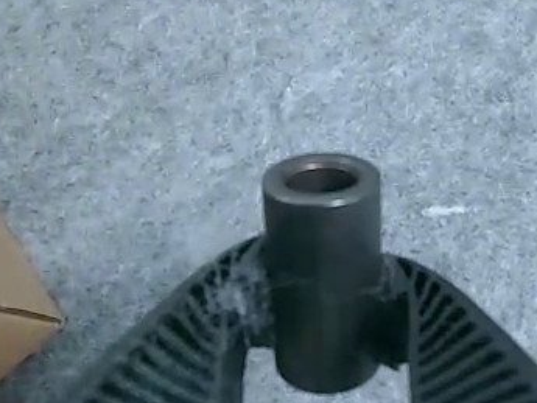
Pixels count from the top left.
Query: Before I do anything, I need to know how wide the sleeve at pixel (319, 254) is. I need it in cm.
Result: Edge to edge, the sleeve at pixel (319, 254) spans 1.9 centimeters.
Query: Need depth of the sleeve at pixel (319, 254) from the camera. I need it in cm.
Result: The sleeve at pixel (319, 254) appears at a camera distance of 10.7 centimeters.
Query: I'd like the real length of the sleeve at pixel (319, 254), please. I need it in cm.
Result: The estimate for the length of the sleeve at pixel (319, 254) is 3.9 centimeters.
